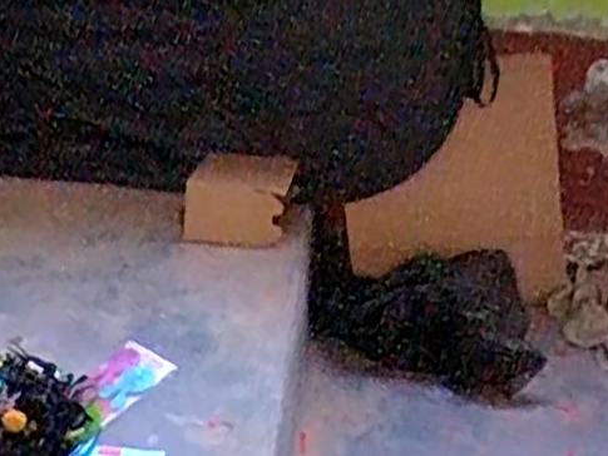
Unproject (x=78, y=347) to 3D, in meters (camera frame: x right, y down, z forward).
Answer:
(-0.343, 0.182, 1.307)

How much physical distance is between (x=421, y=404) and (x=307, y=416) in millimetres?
251

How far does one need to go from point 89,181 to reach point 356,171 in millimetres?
620

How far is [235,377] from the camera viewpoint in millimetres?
1178

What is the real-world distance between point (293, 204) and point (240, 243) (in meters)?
0.21

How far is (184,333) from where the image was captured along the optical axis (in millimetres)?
1280

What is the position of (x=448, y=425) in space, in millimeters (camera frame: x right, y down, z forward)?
(241, 330, 1451)

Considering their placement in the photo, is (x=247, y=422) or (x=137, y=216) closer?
(x=247, y=422)

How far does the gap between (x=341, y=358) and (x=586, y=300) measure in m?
0.50

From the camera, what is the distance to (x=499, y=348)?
5.184 feet

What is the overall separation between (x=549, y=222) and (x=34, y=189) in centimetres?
116.1

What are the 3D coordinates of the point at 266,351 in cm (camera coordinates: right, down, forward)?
(-5.5, 18.2, 127.1)

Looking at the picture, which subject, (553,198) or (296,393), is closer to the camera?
(296,393)

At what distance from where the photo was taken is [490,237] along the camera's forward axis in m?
2.14

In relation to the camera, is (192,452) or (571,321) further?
(571,321)

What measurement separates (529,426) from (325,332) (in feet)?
1.73

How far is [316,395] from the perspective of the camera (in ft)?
4.56

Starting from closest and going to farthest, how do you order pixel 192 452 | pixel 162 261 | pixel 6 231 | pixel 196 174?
pixel 192 452 → pixel 162 261 → pixel 196 174 → pixel 6 231

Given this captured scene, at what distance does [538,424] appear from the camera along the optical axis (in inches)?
55.06

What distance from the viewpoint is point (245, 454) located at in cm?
104.0

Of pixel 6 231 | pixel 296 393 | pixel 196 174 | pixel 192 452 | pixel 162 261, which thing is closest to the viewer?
pixel 192 452

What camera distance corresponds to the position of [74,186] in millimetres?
1925

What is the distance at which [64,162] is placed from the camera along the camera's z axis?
1905 millimetres
